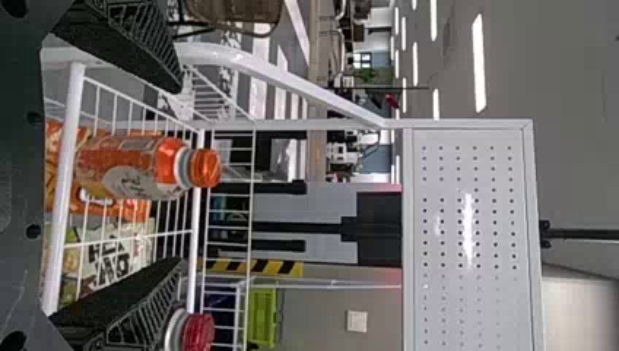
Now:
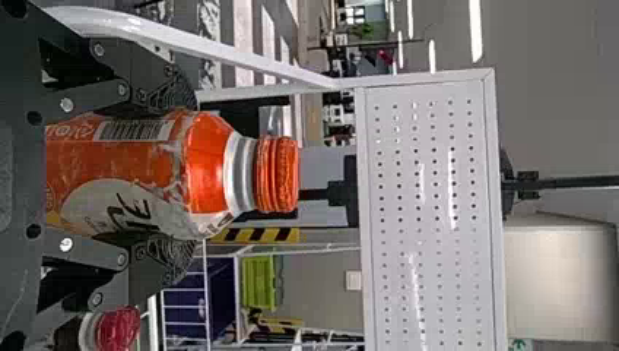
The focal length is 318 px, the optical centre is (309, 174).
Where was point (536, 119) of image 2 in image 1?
[539, 170]
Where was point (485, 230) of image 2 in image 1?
[524, 269]
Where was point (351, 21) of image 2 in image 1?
[357, 65]
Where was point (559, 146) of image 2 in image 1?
[563, 198]
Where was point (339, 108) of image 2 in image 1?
[342, 147]
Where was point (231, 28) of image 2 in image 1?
hidden
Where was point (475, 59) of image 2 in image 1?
[478, 109]
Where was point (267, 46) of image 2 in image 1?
hidden
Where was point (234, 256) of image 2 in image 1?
[236, 286]
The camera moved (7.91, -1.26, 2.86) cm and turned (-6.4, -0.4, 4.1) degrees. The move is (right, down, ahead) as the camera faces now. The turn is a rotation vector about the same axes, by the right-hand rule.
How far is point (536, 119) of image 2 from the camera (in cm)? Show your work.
Same point in image 1: (539, 170)
Lens distortion: small
With the camera's turn undone = (539, 170) rotated by (6.4, 0.4, -4.1) degrees = (543, 117)
Shift in x = 543 − 536 = 7 px, too small to triangulate
Depth by eye ≈ 260.3 cm
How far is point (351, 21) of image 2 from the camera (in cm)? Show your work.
Same point in image 1: (357, 65)
Lens distortion: small
With the camera's turn undone = (357, 65) rotated by (6.4, 0.4, -4.1) degrees = (352, 20)
Shift in x = 352 − 351 = 1 px, too small to triangulate
Depth by eye ≈ 876.8 cm
